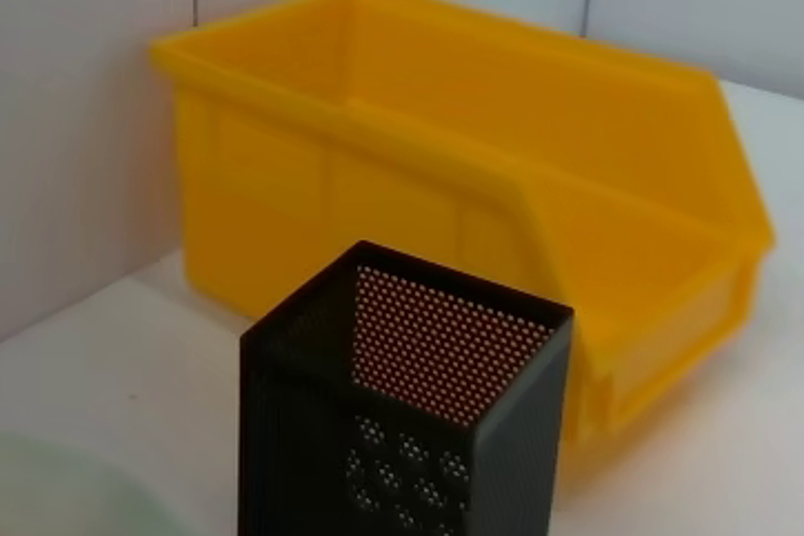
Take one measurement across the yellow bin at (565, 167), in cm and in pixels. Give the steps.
Actual size ≈ 23.6 cm
Edges: (178, 135), (751, 289)
Size in pixels = √((751 − 178)² + (289 − 135)²) = 593 px
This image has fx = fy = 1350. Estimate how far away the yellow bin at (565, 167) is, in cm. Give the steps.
Depth = focal length × actual size ÷ size in pixels = 1350 × 23.6 ÷ 593 = 53.7 cm
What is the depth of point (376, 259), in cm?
42.4
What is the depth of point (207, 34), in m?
0.57
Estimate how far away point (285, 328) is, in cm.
39.3
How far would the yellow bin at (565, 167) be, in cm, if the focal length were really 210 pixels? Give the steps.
Depth = focal length × actual size ÷ size in pixels = 210 × 23.6 ÷ 593 = 8.4 cm
